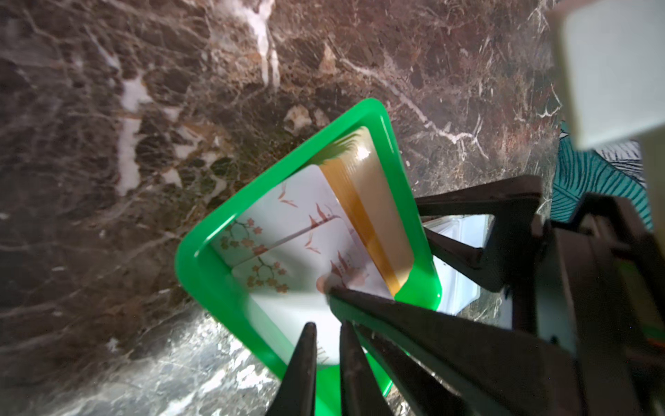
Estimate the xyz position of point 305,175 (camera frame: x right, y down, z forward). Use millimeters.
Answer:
(-8, -9, 91)

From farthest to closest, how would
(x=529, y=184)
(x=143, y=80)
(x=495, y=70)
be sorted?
(x=495, y=70) > (x=529, y=184) > (x=143, y=80)

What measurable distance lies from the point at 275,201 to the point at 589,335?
0.328 ft

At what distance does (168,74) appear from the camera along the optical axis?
0.292ft

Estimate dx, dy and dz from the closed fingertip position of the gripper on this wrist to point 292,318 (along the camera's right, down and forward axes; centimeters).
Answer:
(-1.5, 0.0, 1.4)

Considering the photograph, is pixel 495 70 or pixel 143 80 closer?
pixel 143 80

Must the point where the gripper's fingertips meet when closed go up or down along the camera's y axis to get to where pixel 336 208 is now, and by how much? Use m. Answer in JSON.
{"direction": "up", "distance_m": 0.048}

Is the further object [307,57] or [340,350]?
[307,57]

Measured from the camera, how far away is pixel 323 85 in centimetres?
13.0

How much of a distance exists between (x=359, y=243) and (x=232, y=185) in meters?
0.063

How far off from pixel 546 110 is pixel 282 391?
55.0 cm

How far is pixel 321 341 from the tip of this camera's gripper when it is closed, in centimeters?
2.6

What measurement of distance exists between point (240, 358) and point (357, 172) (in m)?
0.105

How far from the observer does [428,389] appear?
3.75 inches

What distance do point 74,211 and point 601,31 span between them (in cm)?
16.3

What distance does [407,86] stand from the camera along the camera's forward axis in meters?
0.173

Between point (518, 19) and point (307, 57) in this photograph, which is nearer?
point (307, 57)

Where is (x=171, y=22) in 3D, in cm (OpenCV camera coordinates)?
(-5.8, -6.3, 8.8)

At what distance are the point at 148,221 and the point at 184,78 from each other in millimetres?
54

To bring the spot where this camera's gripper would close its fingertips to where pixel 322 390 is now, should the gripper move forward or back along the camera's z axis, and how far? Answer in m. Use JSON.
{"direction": "forward", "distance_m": 0.024}

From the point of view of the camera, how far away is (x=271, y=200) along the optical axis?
0.093 meters

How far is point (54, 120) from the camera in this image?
7.3 centimetres

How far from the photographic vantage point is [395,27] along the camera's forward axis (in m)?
0.159

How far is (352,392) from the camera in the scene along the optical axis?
0.061m

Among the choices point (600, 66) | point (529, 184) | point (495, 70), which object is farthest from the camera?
point (495, 70)

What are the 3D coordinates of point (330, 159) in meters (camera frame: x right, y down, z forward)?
(0.002, -0.015, 0.093)

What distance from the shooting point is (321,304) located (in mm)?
110
